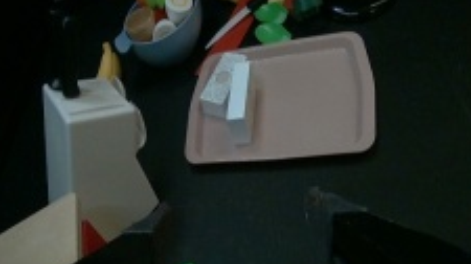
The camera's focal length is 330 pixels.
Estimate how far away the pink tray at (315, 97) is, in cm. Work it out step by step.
Physical size ~ 13.3 cm
Opposite edges: (272, 45), (283, 157)
Size in the image = sqrt((283 - 272)**2 + (157 - 45)**2) = 113 px
Distance = focal length * physical size / size in the image = 330 * 13.3 / 113 = 38.8 cm
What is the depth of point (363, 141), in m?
0.33
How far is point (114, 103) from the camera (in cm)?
29.6
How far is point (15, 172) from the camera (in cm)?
45.5
